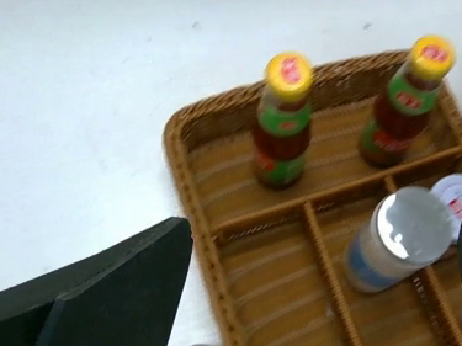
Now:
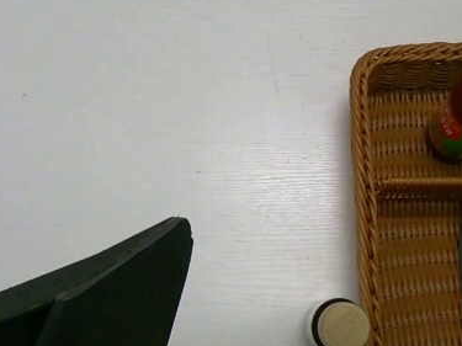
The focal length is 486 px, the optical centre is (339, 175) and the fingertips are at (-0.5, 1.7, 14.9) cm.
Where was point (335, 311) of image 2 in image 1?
out of view
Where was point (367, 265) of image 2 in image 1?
[221, 306]
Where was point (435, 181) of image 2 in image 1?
[262, 212]
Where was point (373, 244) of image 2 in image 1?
[222, 286]
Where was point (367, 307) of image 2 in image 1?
[228, 344]
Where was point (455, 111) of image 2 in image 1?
[260, 147]
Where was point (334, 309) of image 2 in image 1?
out of view
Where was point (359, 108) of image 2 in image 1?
[177, 168]
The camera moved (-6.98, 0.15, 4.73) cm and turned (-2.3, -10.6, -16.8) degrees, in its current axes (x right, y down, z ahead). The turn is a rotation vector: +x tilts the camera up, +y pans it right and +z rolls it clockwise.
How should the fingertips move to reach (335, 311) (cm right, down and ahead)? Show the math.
Match in image 1: out of view, so can't triangulate
Depth ≈ 27.0 cm
Right of the camera = (x - centre x) · depth / focal length = (335 - 339) · 27.0 / 486 = -0.2 cm
Down from the camera = (y - centre y) · depth / focal length = (311 - 175) · 27.0 / 486 = 7.6 cm
Offset = (right, down, depth) - fingertips = (-0.2, 7.6, 27.0) - (-0.5, 1.7, 14.9) = (0.3, 5.9, 12.1) cm
Between the fingers? no
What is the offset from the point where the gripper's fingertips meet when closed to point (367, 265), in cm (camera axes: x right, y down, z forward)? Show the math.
Match in image 1: (221, 306)
Lens distortion: small
Corrected for the turn = (221, 306) rotated by (2.3, 10.6, 16.8) degrees = (284, 256)
Parallax in x = 284 - 367 = -83 px
Pixels from centre = 284 - 339 = -55 px
Depth = (focal length · move right - pixels from centre · move ahead) / parallax = (486 · (-6.98) - (-55) · 4.73) / (-83) = (-3392.28 - (-260.15)) / (-83) = -3132.13 / (-83) = 37.7 cm
Right of the camera = (x - centre x) · depth / focal length = (367 - 339) · 37.7 / 486 = 2.2 cm
Down from the camera = (y - centre y) · depth / focal length = (265 - 175) · 37.7 / 486 = 7.0 cm
Offset = (right, down, depth) - fingertips = (2.2, 7.0, 37.7) - (-0.5, 1.7, 14.9) = (2.7, 5.3, 22.8) cm
Between the fingers? no
